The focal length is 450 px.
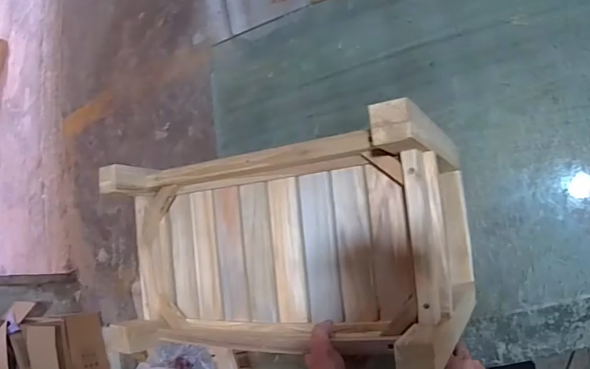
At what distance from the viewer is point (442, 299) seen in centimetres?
52.0

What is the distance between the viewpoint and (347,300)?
59.0 cm

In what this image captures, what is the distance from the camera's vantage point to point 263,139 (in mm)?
1055

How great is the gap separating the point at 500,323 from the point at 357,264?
0.411 metres

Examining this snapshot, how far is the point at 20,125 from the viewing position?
2.398 meters

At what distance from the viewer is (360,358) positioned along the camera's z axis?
566 mm

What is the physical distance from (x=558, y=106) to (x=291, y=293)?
612 mm

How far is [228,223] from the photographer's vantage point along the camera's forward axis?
686mm

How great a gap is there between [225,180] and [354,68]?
431mm

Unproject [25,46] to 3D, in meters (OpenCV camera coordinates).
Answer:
(-1.804, -0.871, 2.466)

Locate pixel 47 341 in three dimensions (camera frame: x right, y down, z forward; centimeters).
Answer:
(-94.1, 62.9, 145.1)

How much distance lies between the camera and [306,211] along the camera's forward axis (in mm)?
627

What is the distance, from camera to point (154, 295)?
2.319 feet

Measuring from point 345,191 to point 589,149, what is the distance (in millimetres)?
518

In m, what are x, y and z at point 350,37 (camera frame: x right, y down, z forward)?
(0.127, -0.330, 0.961)

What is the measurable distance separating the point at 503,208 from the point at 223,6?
4.374ft

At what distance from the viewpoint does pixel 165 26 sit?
1832mm
